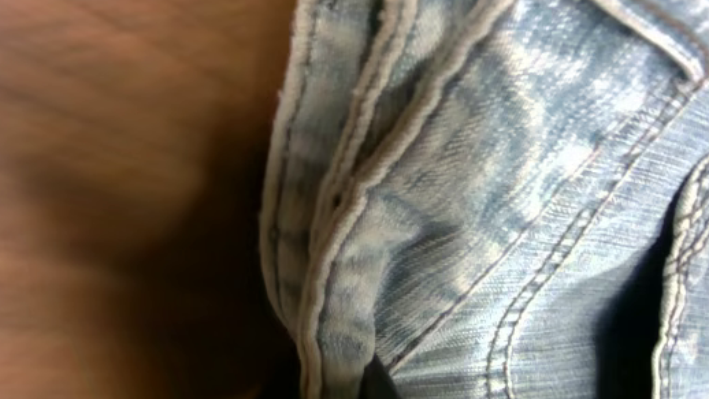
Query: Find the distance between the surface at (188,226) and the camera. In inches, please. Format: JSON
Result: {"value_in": 2.9}
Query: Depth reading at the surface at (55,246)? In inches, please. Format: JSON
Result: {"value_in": 2.5}
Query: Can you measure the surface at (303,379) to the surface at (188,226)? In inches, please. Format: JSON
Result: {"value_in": 1.4}
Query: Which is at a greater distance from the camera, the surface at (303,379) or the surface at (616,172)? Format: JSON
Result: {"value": "surface at (616,172)"}
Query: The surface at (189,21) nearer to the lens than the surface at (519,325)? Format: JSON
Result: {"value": true}
